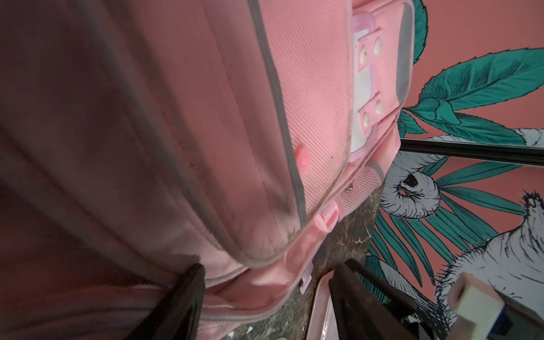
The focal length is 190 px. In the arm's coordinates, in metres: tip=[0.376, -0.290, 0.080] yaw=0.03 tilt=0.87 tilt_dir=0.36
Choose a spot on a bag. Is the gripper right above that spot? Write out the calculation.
Bag: pixel (265, 103)
Where the gripper would land: (252, 265)
Offset right in the image ≈ 0.001 m
Offset up in the image ≈ 0.076 m
Image right, in the arm's axes = (cos(yaw), sin(yaw)) = (cos(0.03), sin(0.03)) = (1.000, 0.030)
Image up, in the arm's axes = (-sin(yaw), cos(yaw)) = (-0.030, 1.000)
Move = offset right · image right + offset up · image up = 0.001 · (1.000, 0.030) + 0.076 · (-0.030, 1.000) = (-0.001, 0.076) m
Goal = tip + move = (0.376, -0.290) + (-0.001, 0.076) = (0.375, -0.214) m
Distance to move = √((-0.001)² + 0.076²) = 0.076 m
Lined up (within 0.02 m)? 0.076 ≥ 0.02, so no
